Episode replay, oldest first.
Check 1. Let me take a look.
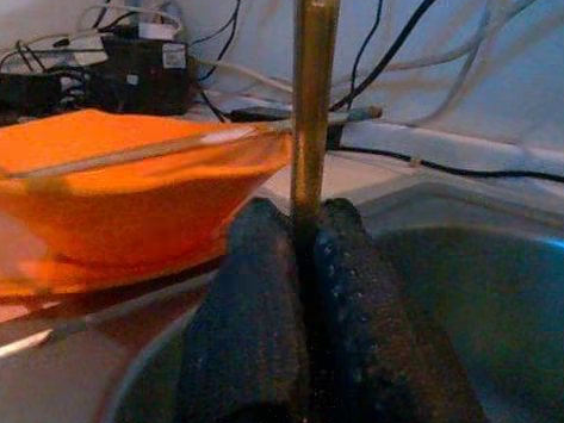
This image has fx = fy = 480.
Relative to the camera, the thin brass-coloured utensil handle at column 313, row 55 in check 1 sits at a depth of 8 centimetres.
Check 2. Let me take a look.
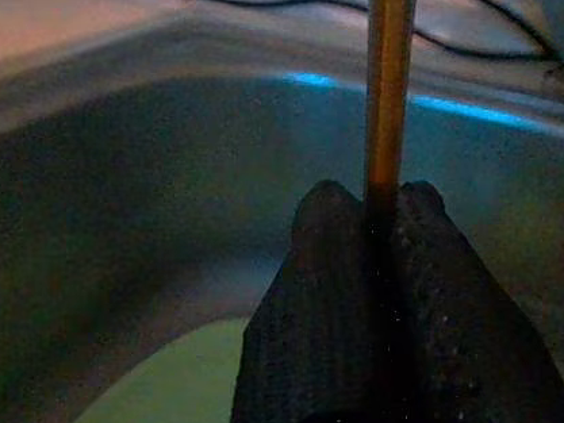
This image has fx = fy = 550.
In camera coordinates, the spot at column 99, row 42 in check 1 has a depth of 66 centimetres.
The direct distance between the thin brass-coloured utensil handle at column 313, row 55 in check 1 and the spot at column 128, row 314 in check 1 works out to 17 centimetres.
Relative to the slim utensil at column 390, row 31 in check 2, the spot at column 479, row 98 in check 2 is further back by 22 centimetres.
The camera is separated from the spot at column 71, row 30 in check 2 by 36 centimetres.
